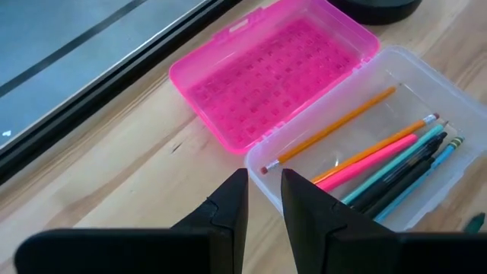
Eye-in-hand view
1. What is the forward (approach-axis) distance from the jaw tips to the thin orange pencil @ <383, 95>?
184 mm
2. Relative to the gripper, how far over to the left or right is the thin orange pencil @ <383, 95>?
Right: 147 mm
